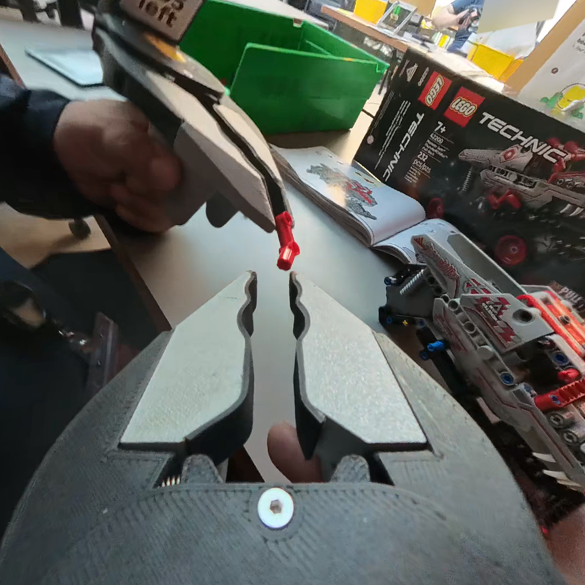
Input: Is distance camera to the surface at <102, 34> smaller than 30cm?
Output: Yep
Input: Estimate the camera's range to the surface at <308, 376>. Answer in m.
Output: About 0.079m
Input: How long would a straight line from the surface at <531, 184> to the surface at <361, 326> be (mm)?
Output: About 345mm
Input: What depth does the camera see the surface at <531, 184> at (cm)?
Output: About 33.1cm
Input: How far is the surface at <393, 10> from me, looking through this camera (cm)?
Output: About 186.5cm
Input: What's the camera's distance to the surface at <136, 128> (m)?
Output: About 0.170m
